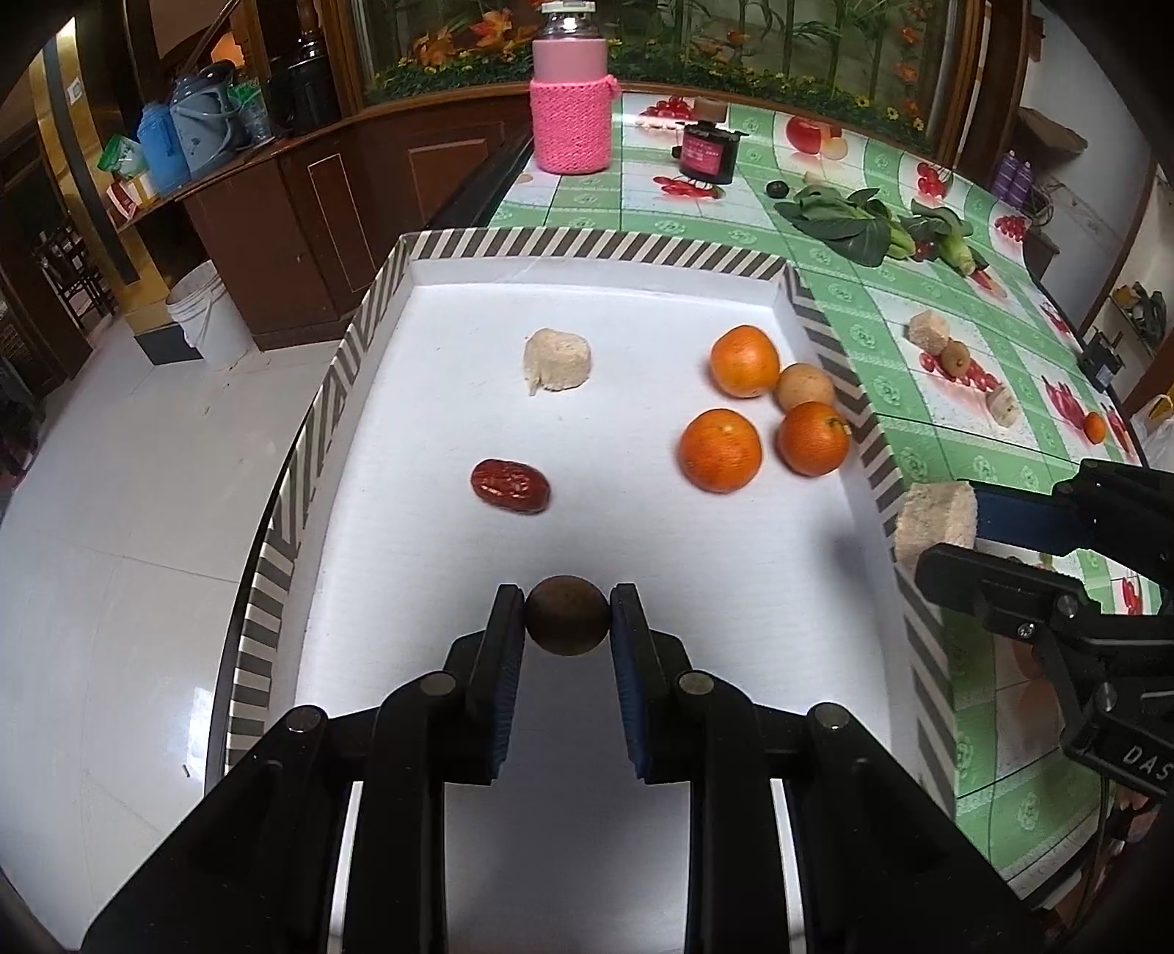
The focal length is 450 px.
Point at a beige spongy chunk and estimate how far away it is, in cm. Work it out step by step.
Location: (556, 360)
Edge pixels: (522, 363), (591, 355)
Apparent size = √((591 - 522)² + (363 - 355)²) = 69 px
True size ≈ 3.0 cm
Depth = focal length × true size / apparent size = 450 × 3.0 / 69 = 19.6 cm
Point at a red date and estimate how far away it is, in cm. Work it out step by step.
Location: (511, 486)
Edge pixels: (470, 476), (550, 495)
Apparent size = √((550 - 470)² + (495 - 476)²) = 82 px
True size ≈ 2.9 cm
Depth = focal length × true size / apparent size = 450 × 2.9 / 82 = 15.9 cm
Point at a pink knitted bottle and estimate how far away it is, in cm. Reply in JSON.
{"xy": [571, 111], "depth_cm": 30.4}
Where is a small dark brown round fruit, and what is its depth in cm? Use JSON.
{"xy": [567, 615], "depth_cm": 11.2}
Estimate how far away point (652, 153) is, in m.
0.413
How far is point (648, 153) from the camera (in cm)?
41.3
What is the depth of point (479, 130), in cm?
93.0
